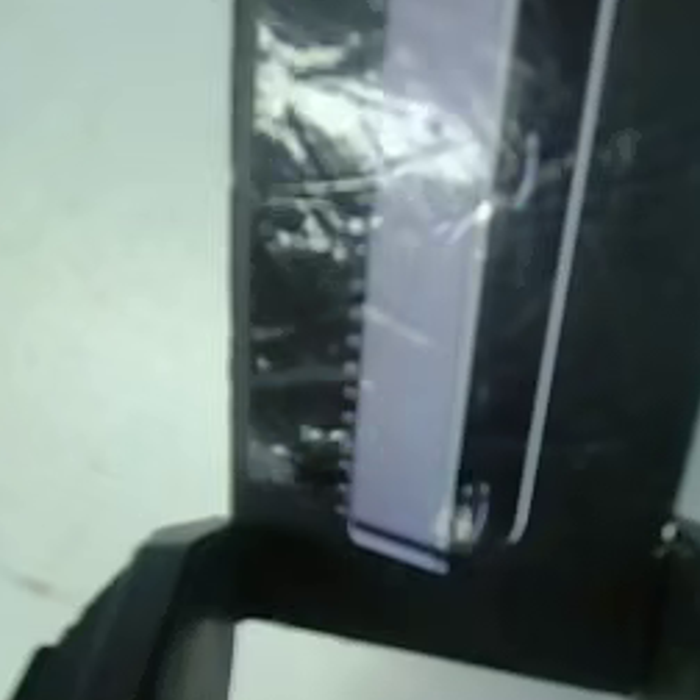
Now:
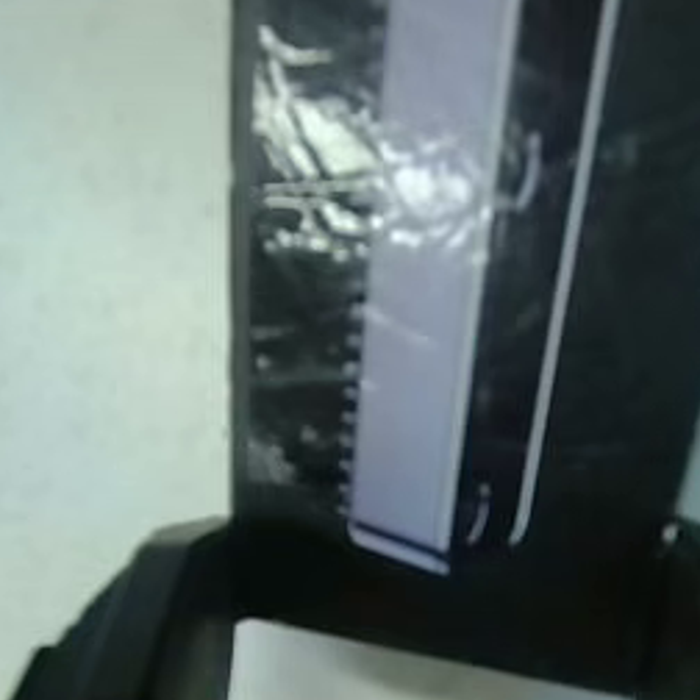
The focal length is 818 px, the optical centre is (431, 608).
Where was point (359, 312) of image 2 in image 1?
moved
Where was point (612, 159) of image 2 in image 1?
moved
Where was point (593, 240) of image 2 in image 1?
moved
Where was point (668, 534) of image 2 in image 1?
on the gripper
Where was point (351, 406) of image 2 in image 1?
moved
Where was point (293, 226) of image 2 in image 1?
moved
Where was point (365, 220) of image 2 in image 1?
moved
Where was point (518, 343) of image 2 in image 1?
moved
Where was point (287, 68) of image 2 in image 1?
moved
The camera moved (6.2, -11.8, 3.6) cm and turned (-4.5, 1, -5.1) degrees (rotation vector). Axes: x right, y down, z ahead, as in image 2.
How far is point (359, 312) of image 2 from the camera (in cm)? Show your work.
Match in image 1: it moved, so can't triangulate
Estimated depth: about 9.6 cm
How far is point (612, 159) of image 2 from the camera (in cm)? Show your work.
Match in image 1: it moved, so can't triangulate
Estimated depth: about 8.7 cm
